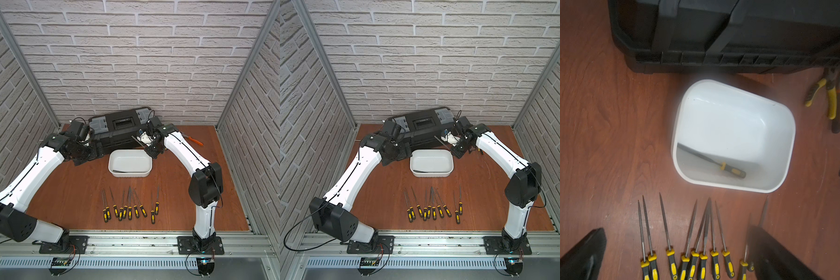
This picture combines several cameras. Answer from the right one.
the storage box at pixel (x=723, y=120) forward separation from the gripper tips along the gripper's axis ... 26.3 cm
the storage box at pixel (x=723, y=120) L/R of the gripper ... right
